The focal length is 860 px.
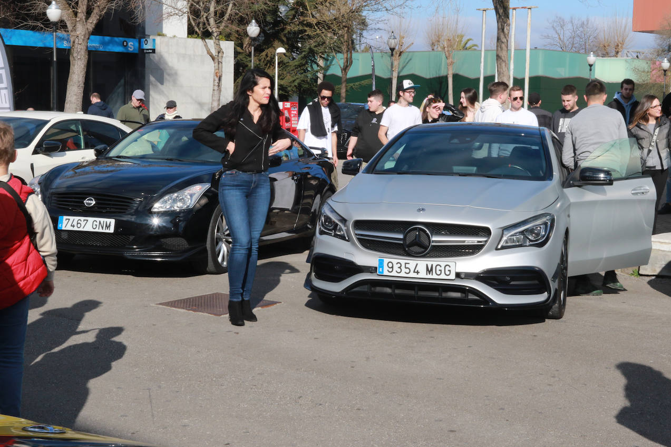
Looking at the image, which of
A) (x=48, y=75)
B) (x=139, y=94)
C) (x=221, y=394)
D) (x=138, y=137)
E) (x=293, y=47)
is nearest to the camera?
(x=221, y=394)

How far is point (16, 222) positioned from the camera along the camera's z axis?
3.81m

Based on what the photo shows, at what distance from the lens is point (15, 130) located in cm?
1092

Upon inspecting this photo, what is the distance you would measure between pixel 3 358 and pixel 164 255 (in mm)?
3924

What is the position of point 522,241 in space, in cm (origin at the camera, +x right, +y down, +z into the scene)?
(133, 13, 610)

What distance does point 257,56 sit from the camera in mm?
43879

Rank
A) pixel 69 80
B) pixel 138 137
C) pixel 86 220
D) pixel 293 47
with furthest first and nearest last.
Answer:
pixel 293 47 > pixel 69 80 > pixel 138 137 > pixel 86 220

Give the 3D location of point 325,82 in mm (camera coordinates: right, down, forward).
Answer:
(-134, -1891, 11555)

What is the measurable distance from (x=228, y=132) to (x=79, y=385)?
2.27m

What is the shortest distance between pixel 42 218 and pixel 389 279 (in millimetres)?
2800

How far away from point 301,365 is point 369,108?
6869 mm

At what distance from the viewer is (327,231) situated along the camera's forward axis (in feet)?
21.5

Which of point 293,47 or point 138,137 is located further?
point 293,47

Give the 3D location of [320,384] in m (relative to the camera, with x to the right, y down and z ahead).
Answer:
(-0.09, 0.91, 4.89)

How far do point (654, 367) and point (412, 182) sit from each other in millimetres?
2314

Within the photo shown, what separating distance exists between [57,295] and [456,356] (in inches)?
138

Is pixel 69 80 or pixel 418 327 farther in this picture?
pixel 69 80

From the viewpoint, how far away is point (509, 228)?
6.08 meters

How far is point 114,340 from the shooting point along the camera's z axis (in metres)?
5.78

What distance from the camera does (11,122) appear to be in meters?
11.1

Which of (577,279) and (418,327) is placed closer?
(418,327)

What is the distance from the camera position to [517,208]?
622cm

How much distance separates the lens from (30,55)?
29089mm
